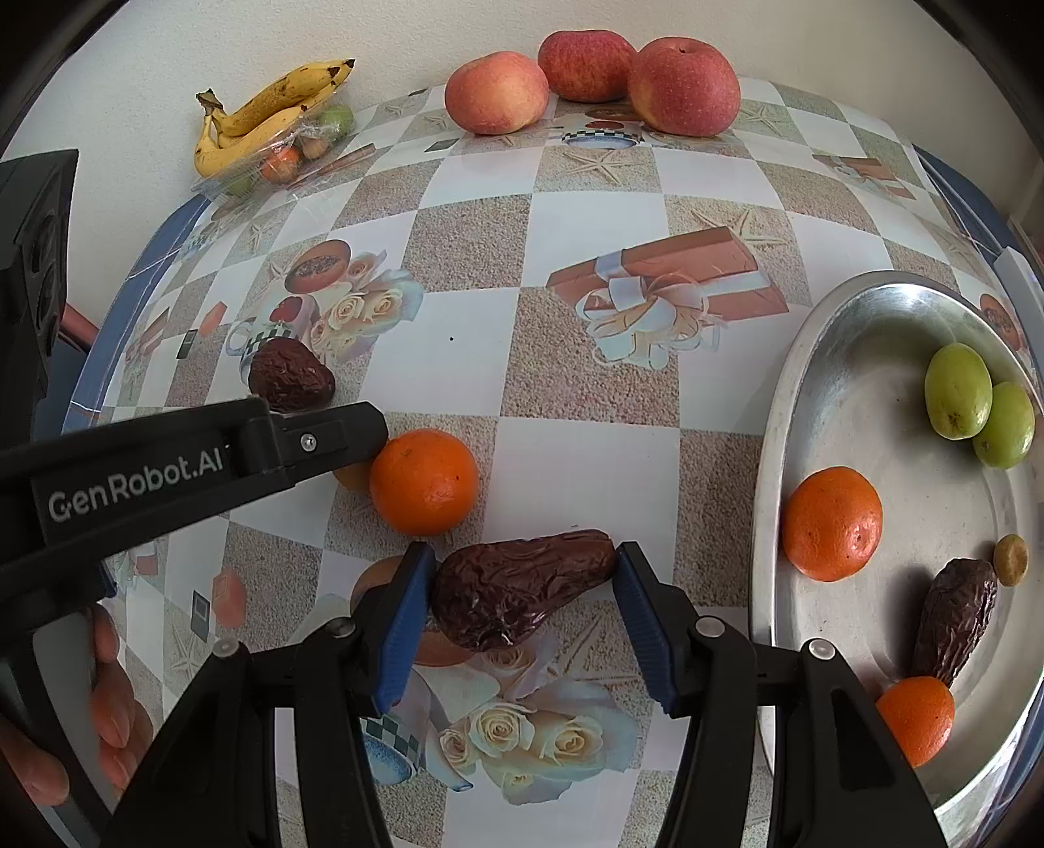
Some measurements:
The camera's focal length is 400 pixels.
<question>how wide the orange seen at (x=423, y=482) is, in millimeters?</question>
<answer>~34 millimeters</answer>
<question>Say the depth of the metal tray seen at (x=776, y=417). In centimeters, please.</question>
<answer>~9.5 centimeters</answer>
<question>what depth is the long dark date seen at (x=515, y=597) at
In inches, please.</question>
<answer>~3.9 inches</answer>
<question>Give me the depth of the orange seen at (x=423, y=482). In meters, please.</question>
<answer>~0.115 meters</answer>
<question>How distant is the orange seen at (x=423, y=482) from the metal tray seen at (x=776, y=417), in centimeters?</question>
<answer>~10.3 centimeters</answer>
